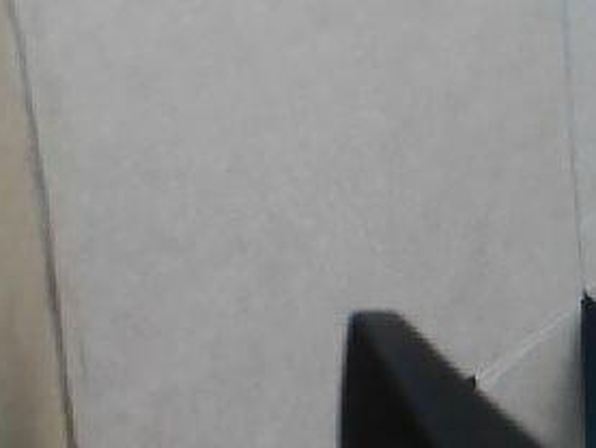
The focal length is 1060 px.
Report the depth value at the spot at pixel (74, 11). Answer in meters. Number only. 0.145
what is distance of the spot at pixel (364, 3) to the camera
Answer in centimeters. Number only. 20.3
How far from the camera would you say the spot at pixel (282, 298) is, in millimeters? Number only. 191
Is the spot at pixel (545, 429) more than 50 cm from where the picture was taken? No.
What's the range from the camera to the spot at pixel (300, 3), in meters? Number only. 0.187
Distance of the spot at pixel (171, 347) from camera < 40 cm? Yes.
